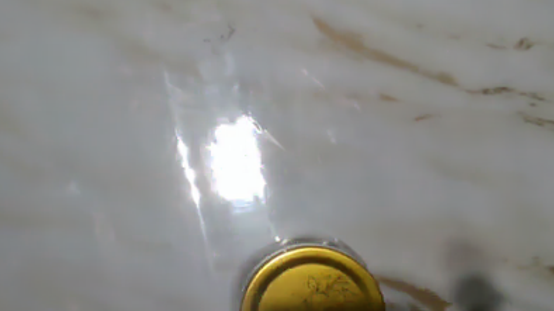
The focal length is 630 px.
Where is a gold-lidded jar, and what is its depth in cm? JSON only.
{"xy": [308, 286], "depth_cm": 30.5}
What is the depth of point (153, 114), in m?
0.392
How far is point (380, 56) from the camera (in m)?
0.394
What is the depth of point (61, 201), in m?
0.391
